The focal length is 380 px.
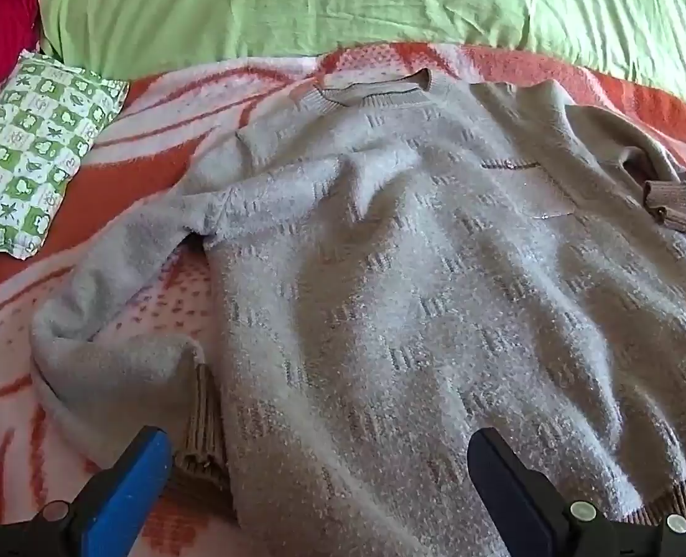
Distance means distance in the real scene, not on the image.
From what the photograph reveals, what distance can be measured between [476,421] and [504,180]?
0.25 meters

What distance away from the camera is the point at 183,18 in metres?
0.41

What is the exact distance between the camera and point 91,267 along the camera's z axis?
26.0cm

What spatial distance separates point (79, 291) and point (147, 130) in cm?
34.4

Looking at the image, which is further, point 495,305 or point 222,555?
point 495,305

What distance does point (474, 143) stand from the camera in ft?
1.21

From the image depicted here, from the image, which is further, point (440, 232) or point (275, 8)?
point (275, 8)

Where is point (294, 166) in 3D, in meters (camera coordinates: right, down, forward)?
(-0.042, -0.102, 0.334)

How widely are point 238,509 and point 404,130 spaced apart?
0.36 meters

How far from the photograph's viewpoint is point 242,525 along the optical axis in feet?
0.49

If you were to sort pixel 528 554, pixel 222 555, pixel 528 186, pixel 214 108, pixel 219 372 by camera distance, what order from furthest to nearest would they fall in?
pixel 214 108
pixel 528 186
pixel 219 372
pixel 222 555
pixel 528 554

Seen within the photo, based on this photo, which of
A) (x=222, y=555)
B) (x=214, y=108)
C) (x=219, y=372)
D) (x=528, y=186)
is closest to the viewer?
(x=222, y=555)

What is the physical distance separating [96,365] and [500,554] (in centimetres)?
25.6

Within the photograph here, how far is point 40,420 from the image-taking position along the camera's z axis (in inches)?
8.10

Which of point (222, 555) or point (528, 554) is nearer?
point (528, 554)

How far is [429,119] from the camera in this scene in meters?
0.39

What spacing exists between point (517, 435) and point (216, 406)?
17.1 cm

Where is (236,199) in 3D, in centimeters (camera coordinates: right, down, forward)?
(-8.8, -6.8, 30.8)

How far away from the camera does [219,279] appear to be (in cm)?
28.1

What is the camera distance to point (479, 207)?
1.033 ft

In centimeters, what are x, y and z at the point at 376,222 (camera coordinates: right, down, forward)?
(2.7, -4.5, 30.4)

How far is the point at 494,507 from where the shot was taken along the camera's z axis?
0.273 ft

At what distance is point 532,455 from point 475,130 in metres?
0.33
